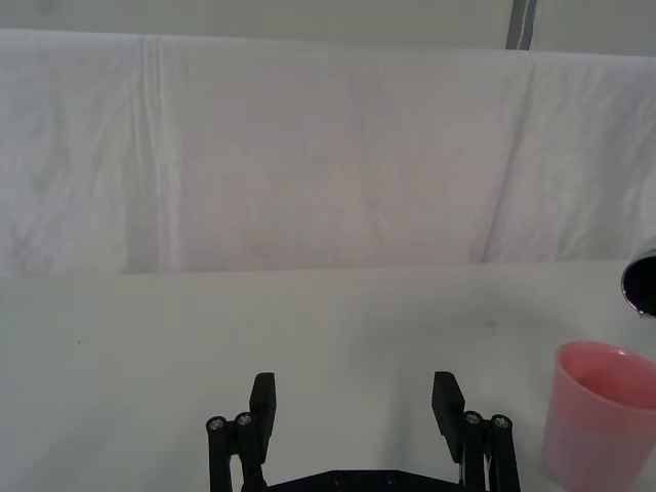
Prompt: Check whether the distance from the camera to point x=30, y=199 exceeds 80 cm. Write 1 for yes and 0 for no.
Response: 0

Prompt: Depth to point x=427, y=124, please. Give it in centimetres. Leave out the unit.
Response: 56.5

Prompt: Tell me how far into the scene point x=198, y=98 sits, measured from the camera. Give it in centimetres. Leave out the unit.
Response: 51.3

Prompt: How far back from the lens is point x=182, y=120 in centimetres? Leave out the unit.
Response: 52.3

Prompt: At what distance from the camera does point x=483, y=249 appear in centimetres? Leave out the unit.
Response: 66.6

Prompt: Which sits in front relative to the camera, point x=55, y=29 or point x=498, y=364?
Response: point x=498, y=364

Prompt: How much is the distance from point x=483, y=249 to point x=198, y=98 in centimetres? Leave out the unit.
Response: 48.5

